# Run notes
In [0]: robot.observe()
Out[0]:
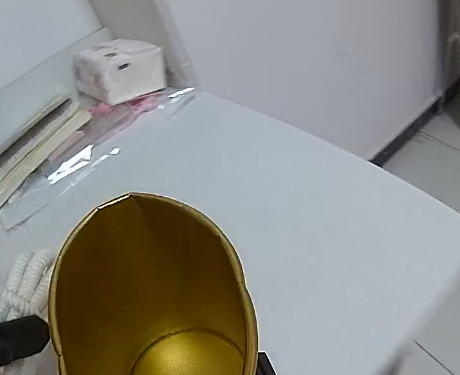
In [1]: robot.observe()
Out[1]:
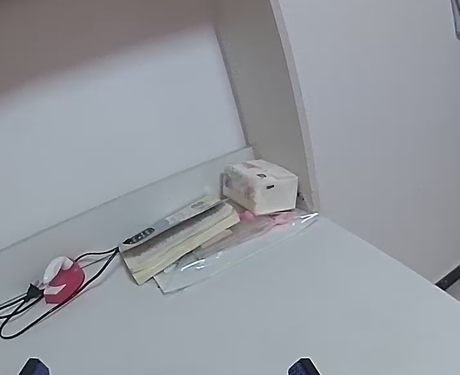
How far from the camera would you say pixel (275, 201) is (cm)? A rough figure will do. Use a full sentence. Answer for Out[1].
The estimated depth of pixel (275, 201) from the camera is 69 cm.

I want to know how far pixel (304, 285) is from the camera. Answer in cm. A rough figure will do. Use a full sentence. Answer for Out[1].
The distance from the camera to pixel (304, 285) comes out to 54 cm.

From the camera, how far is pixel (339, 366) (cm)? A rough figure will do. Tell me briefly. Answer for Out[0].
Pixel (339, 366) is at a depth of 22 cm.

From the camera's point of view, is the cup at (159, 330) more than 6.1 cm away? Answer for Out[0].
yes

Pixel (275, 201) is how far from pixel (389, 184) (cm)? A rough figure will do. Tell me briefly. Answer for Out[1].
The estimated distance from pixel (275, 201) to pixel (389, 184) is 55 cm.

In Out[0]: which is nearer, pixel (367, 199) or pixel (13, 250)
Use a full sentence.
Measured from the camera, the closer of pixel (367, 199) and pixel (13, 250) is pixel (367, 199).

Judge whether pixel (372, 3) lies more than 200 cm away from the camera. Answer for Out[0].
no

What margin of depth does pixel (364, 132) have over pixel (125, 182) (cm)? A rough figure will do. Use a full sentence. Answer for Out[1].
Compared with pixel (125, 182), pixel (364, 132) is farther from the lens by 25 cm.

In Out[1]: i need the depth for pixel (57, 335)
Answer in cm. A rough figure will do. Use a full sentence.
The estimated depth of pixel (57, 335) from the camera is 54 cm.

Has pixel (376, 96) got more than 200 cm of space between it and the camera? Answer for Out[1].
no

